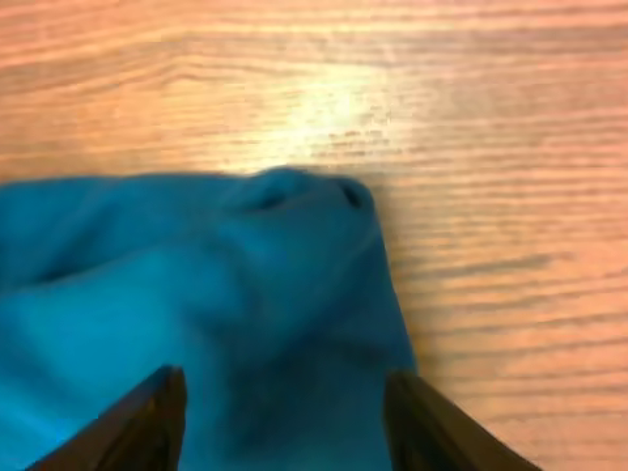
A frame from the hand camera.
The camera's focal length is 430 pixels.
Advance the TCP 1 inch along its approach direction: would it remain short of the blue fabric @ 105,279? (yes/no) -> yes
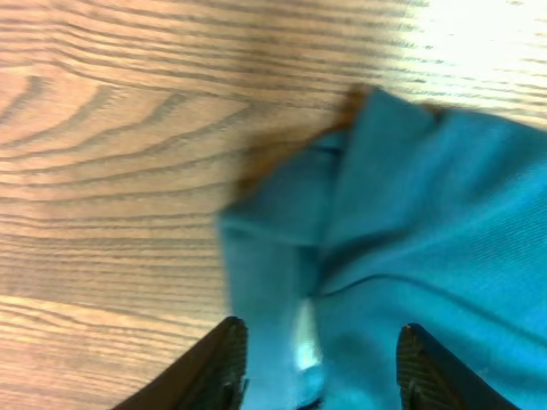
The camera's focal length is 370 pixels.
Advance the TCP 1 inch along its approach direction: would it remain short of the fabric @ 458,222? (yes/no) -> yes
